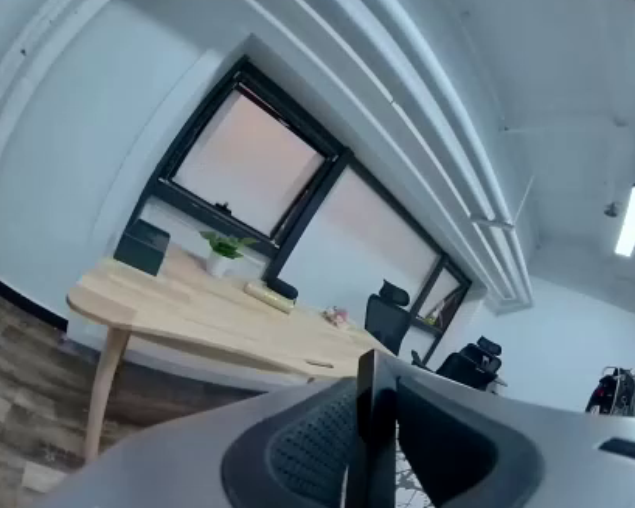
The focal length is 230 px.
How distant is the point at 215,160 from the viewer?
4.882ft

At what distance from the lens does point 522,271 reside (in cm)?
197.5

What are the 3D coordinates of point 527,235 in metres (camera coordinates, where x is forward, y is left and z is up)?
(2.612, -3.089, 0.343)

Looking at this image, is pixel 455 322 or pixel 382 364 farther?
pixel 455 322

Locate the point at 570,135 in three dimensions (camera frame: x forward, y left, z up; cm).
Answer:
(133.5, -238.3, 127.8)

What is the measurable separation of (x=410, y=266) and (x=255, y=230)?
1.595m

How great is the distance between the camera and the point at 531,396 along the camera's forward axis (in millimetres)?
2093

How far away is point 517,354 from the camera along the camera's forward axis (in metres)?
2.550

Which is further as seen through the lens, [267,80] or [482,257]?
[482,257]

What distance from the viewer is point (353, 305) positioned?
213.3 centimetres

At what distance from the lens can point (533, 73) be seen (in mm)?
1168

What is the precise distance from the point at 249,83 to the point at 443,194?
5.384 ft

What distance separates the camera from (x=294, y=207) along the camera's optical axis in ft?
5.608

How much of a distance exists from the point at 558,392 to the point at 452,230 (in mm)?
2951

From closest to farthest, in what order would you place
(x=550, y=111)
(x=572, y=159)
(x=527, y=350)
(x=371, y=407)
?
1. (x=371, y=407)
2. (x=550, y=111)
3. (x=572, y=159)
4. (x=527, y=350)

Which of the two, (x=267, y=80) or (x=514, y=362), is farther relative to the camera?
(x=514, y=362)

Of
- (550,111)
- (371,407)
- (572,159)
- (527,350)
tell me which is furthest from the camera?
(527,350)

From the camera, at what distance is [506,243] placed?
1856mm

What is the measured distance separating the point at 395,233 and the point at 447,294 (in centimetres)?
161.0

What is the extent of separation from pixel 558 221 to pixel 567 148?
5.001 feet

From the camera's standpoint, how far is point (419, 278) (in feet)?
8.104

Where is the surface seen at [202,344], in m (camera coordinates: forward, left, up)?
(0.544, 0.285, -0.210)

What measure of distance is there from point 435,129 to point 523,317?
3.518 meters
